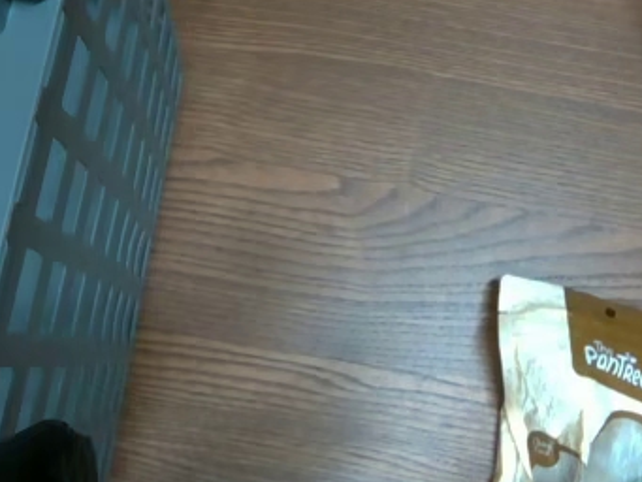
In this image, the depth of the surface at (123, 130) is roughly 283 millimetres.
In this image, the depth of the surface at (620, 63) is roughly 437 millimetres.
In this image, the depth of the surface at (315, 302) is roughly 403 millimetres.
